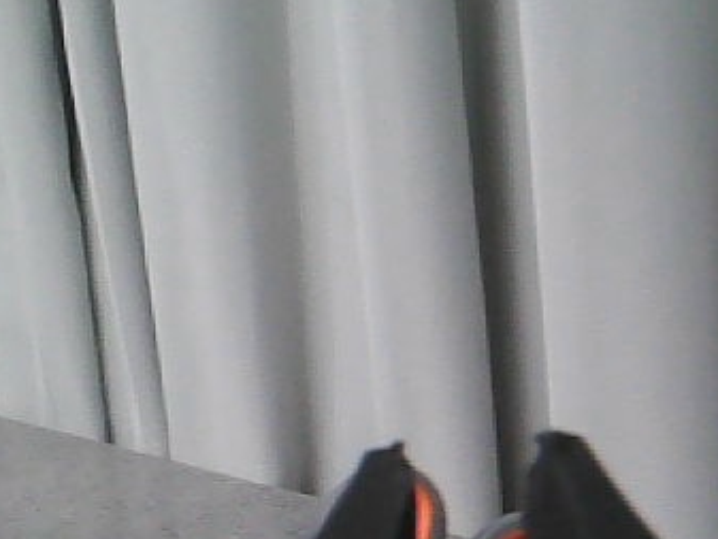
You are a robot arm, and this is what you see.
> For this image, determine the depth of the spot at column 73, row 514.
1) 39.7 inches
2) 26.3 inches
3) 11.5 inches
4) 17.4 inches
2
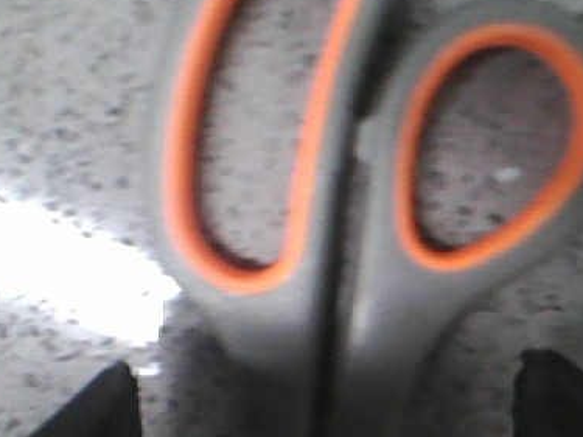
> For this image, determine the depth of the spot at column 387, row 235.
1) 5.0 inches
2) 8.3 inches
1
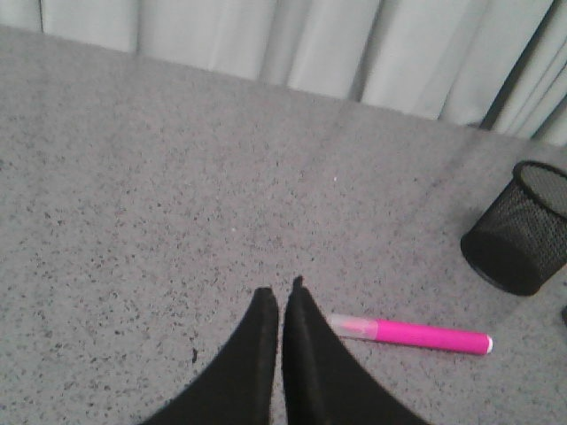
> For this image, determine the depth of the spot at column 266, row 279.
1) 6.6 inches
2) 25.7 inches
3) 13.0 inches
3
